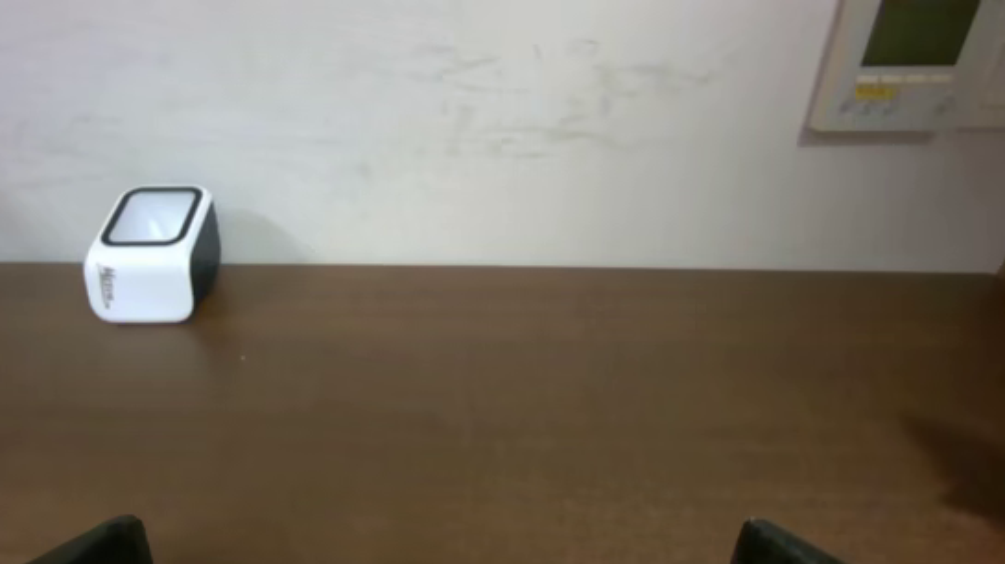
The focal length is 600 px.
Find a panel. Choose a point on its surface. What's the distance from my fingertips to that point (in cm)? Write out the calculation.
Where the fingertips would meet: pixel (435, 549), depth ≈ 9.5 cm
Panel: pixel (911, 54), depth ≈ 52.6 cm
Ahead = object depth − fingertip depth = 52.6 − 9.5 = 43.1 cm
Right of the fingertips ≈ 42.2 cm
Down from the fingertips ≈ -27.9 cm
Total distance = √(ahead² + right² + down²) = √(43.1² + 42.2² + (-27.9)²) = 66.5 cm
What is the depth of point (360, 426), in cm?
39.7
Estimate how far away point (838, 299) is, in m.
0.56
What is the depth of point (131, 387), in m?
0.44
